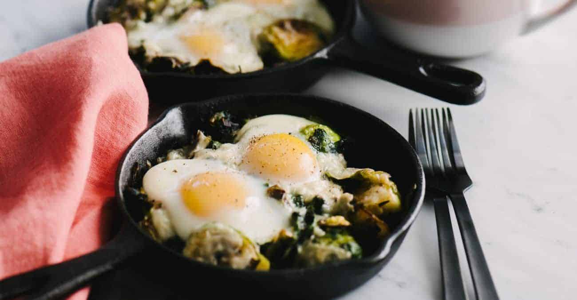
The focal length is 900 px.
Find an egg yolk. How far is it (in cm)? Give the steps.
Position in the image: (280, 158)
Opposite edges: (244, 154), (316, 162)
Apparent size = sqrt((316 - 244)^2 + (162 - 154)^2) = 72 px
Real size: about 4.0 cm
Depth = focal length * real size / apparent size = 900 * 4.0 / 72 = 50.0 cm
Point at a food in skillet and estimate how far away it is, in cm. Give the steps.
Position in the image: (265, 195)
Opposite edges: (134, 190), (399, 202)
Apparent size = sqrt((399 - 134)^2 + (202 - 190)^2) = 265 px
Real size: about 14.3 cm
Depth = focal length * real size / apparent size = 900 * 14.3 / 265 = 48.6 cm
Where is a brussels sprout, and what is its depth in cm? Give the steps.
Position in the image: (224, 248)
Opposite edges: (188, 238), (267, 262)
Apparent size = sqrt((267 - 188)^2 + (262 - 238)^2) = 83 px
Real size: about 4.1 cm
Depth = focal length * real size / apparent size = 900 * 4.1 / 83 = 44.5 cm
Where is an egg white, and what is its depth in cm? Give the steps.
Position in the image: (292, 129)
Opposite edges: (200, 150), (342, 190)
Apparent size = sqrt((342 - 200)^2 + (190 - 150)^2) = 148 px
Real size: about 8.5 cm
Depth = focal length * real size / apparent size = 900 * 8.5 / 148 = 51.7 cm
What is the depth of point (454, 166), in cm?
54.4
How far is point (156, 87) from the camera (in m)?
0.588
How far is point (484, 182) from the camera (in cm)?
55.3
